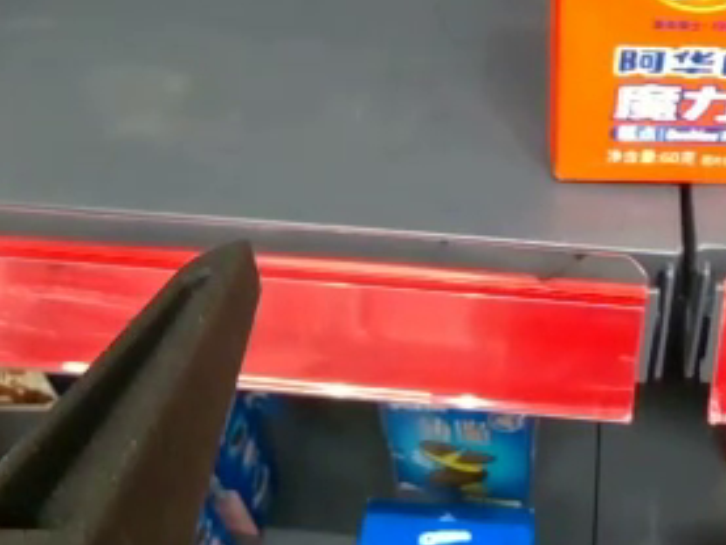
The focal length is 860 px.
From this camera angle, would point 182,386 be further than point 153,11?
No

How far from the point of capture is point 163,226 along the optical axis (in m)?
0.25

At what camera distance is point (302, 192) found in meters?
0.25

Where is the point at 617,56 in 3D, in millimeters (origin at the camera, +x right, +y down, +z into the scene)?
(61, -53, 204)

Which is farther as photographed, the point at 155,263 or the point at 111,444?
the point at 155,263

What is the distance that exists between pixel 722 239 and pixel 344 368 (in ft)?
0.35

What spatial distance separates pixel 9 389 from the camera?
693mm

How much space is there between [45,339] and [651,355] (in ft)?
0.55

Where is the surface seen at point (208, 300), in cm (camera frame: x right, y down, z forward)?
(-1.8, 0.4, 11.3)

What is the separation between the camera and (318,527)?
606 mm

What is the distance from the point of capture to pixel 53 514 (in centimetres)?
8.4

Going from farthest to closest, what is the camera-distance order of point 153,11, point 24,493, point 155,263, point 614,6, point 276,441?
point 276,441 → point 153,11 → point 155,263 → point 614,6 → point 24,493

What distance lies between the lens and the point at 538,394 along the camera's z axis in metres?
0.23

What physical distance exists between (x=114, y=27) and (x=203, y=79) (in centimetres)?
4.6

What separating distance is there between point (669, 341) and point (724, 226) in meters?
0.04

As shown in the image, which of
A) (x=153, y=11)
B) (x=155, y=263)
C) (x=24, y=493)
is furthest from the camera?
(x=153, y=11)

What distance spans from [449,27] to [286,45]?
0.05m

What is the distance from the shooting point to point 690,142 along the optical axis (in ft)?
0.72

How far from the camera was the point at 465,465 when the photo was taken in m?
0.56

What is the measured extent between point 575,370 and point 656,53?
0.08 meters

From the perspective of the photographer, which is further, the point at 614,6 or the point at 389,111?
the point at 389,111

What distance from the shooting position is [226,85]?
0.28 meters

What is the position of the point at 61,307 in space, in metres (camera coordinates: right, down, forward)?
(-0.080, 0.010, 0.255)
